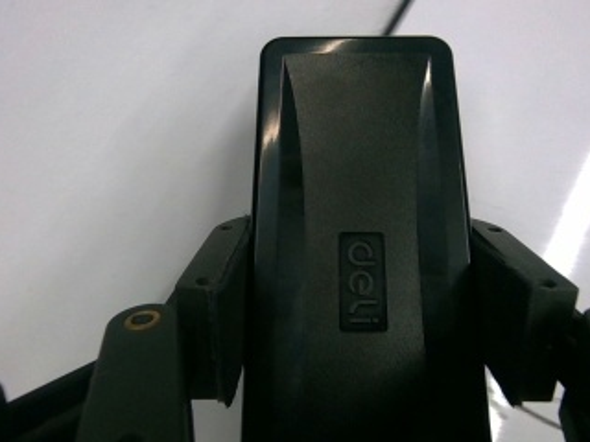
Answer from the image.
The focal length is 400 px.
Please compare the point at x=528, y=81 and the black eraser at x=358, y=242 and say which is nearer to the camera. The black eraser at x=358, y=242
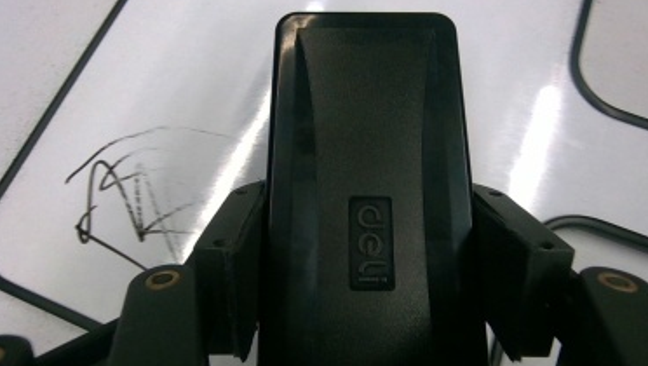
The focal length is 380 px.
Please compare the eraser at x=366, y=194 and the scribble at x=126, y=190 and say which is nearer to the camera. The eraser
